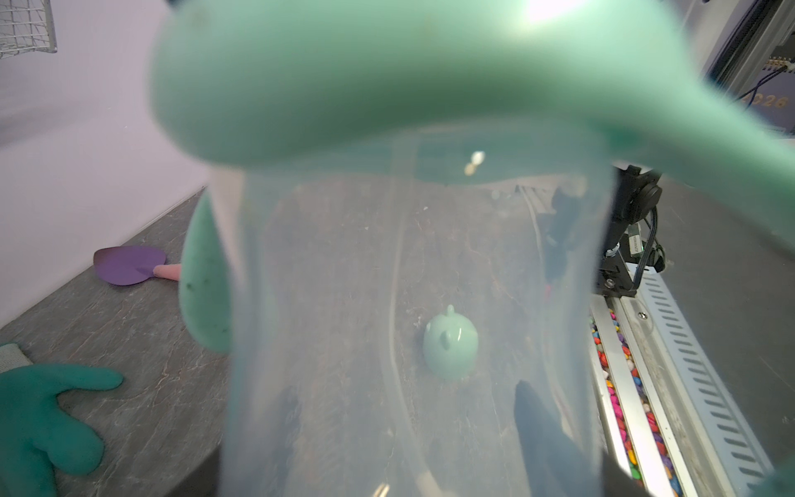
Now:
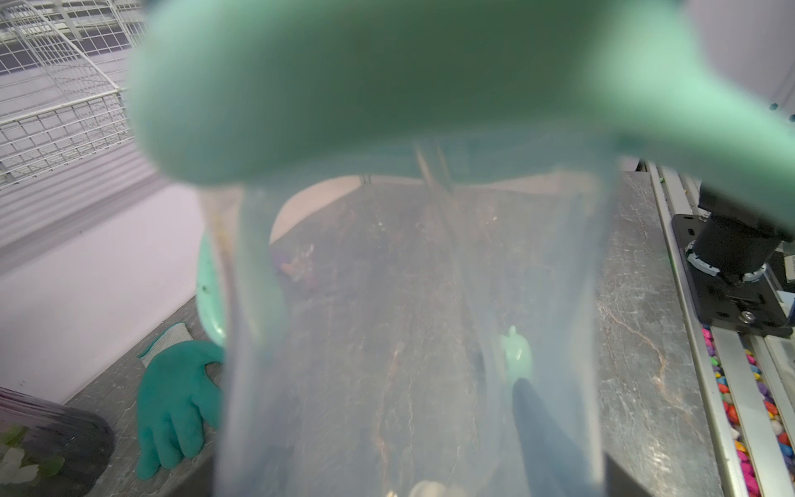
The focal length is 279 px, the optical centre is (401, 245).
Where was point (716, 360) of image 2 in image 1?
[591, 319]
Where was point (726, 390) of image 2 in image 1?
[598, 342]
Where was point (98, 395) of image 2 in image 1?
out of view
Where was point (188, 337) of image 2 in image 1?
[24, 361]
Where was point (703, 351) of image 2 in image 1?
[583, 313]
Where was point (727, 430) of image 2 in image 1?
[600, 373]
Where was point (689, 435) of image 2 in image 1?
[577, 381]
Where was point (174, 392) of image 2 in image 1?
[1, 439]
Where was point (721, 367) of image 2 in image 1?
[595, 324]
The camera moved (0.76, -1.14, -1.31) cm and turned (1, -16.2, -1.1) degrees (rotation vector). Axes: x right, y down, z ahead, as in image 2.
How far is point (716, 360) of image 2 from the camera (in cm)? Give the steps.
Match in image 1: (591, 319)
Lens distortion: small
With the camera's turn undone = (591, 319) rotated by (-1, 16.2, 1.1) degrees = (739, 353)
Shift in x = 739 - 716 = 23 px
Pixels from centre = 739 - 401 = 338 px
Depth = (focal length * move right - pixels from centre * move ahead) / shift = (279 * 0.76 - 338 * (-1.31)) / 23 = (212.04 - (-442.78)) / 23 = 654.82 / 23 = 28.5 cm
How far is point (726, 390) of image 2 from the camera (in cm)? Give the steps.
Match in image 1: (598, 342)
Lens distortion: small
With the camera's turn undone = (598, 342) rotated by (-1, 16.2, 1.1) degrees = (750, 385)
Shift in x = 750 - 726 = 24 px
Pixels from centre = 750 - 401 = 349 px
Depth = (focal length * move right - pixels from centre * move ahead) / shift = (279 * 0.76 - 349 * (-1.31)) / 24 = (212.04 - (-457.19)) / 24 = 669.23 / 24 = 27.9 cm
